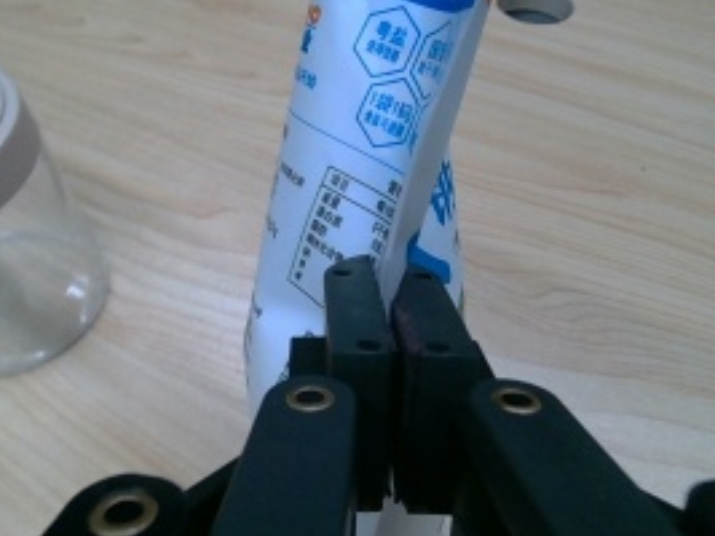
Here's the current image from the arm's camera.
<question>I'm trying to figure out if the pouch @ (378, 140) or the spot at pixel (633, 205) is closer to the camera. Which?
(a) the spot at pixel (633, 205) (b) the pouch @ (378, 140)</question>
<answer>b</answer>
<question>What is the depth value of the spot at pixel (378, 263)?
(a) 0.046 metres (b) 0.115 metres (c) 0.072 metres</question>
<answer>b</answer>
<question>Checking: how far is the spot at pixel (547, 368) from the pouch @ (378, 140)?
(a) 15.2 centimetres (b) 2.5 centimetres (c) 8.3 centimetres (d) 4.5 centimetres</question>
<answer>a</answer>
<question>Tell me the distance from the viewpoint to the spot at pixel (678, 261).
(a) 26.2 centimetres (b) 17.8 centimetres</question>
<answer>a</answer>
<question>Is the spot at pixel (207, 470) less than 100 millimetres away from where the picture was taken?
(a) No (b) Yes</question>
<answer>a</answer>
